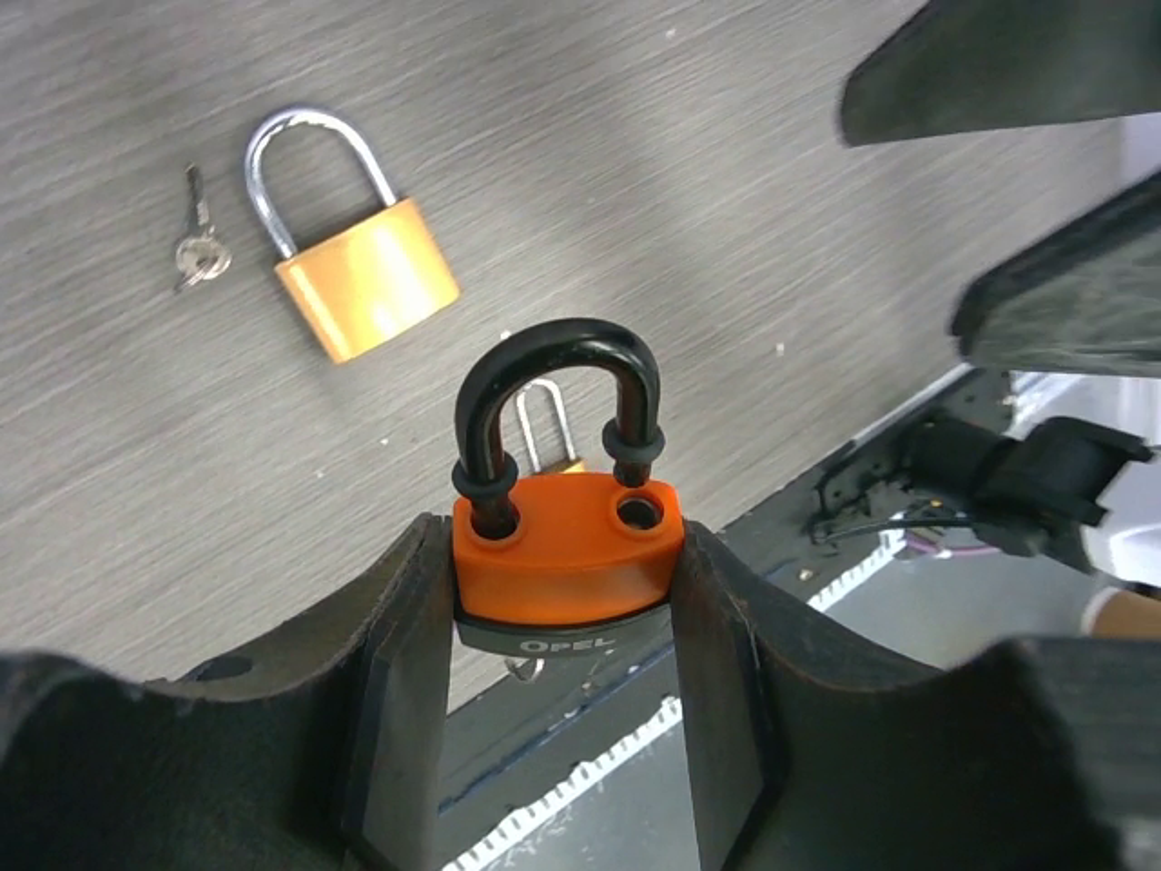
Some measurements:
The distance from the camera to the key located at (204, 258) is 29 centimetres.
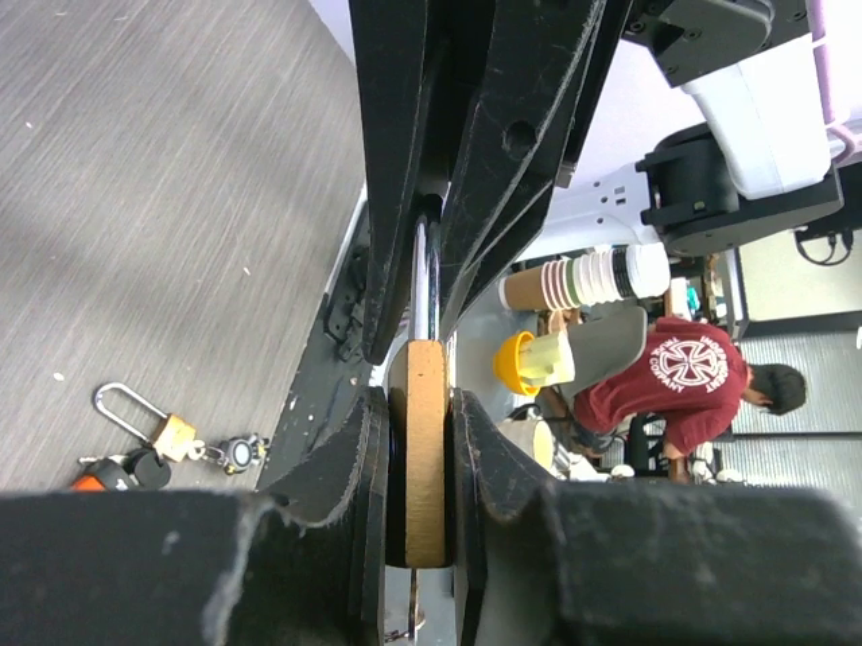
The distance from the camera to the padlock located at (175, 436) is 41 centimetres.
